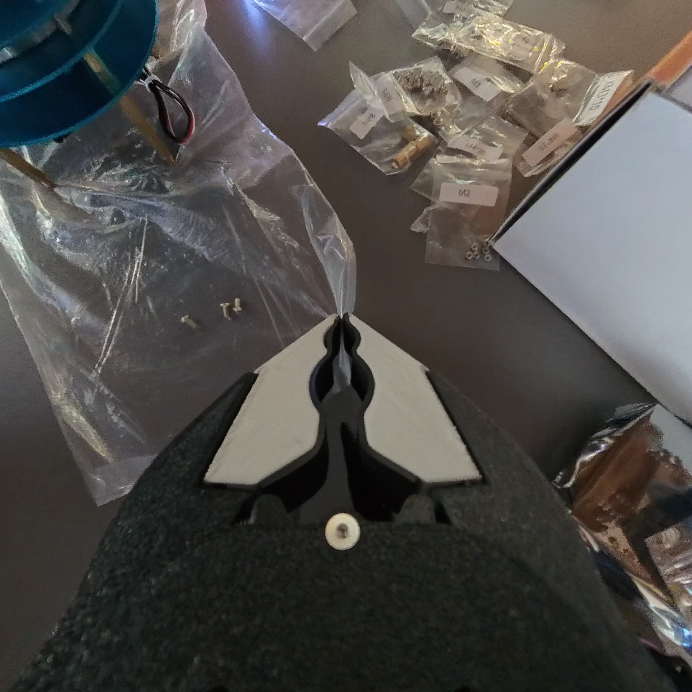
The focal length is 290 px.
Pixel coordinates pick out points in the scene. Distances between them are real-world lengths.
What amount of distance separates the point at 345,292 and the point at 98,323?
0.13 metres

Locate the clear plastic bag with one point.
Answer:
(157, 232)

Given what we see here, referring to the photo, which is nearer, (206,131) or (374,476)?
(374,476)

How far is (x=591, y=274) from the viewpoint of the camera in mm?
126

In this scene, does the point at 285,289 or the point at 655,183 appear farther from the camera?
the point at 285,289

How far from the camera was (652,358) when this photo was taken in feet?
0.43

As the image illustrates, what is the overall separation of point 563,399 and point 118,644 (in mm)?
180

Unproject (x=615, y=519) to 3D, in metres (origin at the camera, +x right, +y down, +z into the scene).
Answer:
(0.115, 0.074, 0.124)

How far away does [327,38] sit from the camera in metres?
0.18

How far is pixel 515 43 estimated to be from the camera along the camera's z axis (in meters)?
0.17

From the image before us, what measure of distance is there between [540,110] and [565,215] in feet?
0.34

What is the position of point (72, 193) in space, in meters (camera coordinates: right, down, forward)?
(-0.158, -0.088, 0.168)

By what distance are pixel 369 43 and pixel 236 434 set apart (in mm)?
242

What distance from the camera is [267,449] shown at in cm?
7.1

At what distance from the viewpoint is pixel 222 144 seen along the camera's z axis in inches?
6.80

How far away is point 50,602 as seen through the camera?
13.7 cm

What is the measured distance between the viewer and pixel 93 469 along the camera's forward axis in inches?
5.71

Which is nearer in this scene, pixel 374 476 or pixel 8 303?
pixel 374 476
